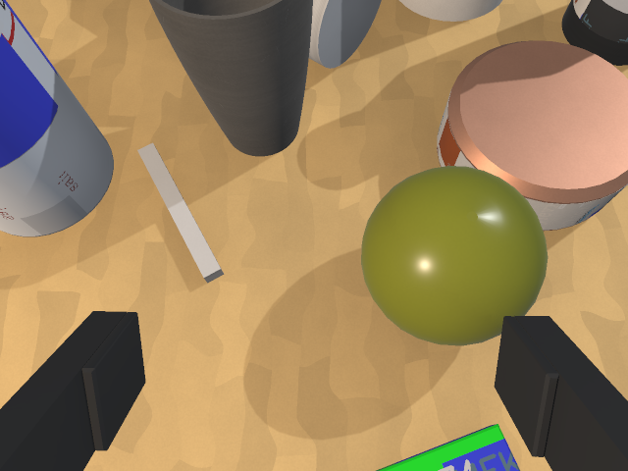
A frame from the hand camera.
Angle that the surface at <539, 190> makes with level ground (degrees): 44°
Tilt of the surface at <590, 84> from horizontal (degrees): 0°
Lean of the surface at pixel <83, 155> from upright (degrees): 0°
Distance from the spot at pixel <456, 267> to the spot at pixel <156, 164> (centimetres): 15.4 cm
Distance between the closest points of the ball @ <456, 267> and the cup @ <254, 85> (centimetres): 5.8 cm
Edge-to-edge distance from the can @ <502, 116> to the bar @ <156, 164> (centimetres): 11.2 cm
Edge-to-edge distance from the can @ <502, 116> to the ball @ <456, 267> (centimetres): 0.6 cm
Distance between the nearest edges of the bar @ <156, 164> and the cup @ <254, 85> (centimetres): 3.2 cm
